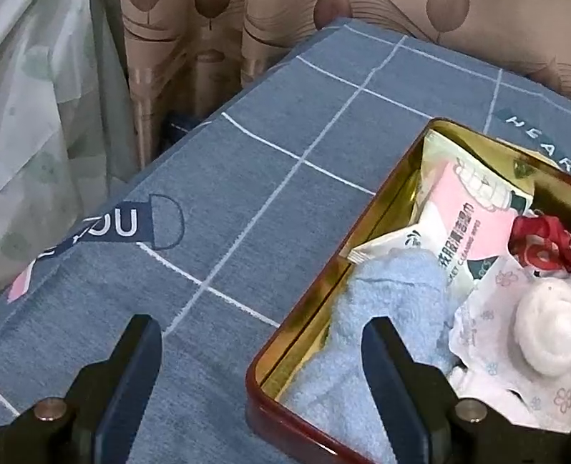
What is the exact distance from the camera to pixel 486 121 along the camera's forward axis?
15.04 inches

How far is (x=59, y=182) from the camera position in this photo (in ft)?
1.929

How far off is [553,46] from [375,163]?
29.9 centimetres

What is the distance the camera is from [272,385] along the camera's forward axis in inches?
7.05

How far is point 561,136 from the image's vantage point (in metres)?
0.377

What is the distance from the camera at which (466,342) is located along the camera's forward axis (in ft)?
0.652

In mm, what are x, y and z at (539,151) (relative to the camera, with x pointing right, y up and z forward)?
(239, 72, 357)

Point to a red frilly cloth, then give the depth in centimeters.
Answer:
(567, 237), 22.7 centimeters

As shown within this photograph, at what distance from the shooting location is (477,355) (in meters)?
0.195

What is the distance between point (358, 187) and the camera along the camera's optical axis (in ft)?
1.021

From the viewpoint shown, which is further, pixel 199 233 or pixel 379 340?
pixel 199 233

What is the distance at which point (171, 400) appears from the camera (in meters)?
0.201

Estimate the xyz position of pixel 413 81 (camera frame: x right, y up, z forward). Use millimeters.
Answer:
(133, 152, 415)

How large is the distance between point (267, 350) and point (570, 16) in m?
0.476

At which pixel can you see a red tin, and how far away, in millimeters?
(325, 448), 152 millimeters

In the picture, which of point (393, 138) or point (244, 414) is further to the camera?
point (393, 138)

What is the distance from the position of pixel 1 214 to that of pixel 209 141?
0.418m

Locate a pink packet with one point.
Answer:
[457, 227]

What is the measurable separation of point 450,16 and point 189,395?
479 millimetres

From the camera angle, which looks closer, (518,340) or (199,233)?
(518,340)

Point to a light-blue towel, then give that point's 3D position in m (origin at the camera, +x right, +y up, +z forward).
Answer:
[381,292], at (0.046, -0.029, 0.206)
